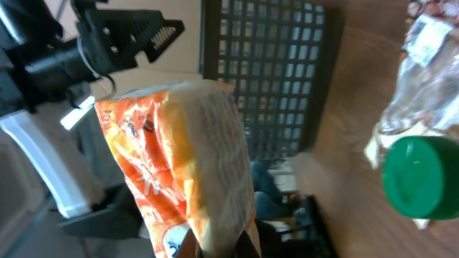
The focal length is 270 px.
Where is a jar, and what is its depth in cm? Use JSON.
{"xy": [436, 167], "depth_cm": 18.4}
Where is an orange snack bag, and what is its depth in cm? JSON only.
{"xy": [173, 127], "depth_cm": 6.9}
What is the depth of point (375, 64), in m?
0.39
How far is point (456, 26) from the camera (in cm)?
23.1
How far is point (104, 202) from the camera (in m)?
0.50
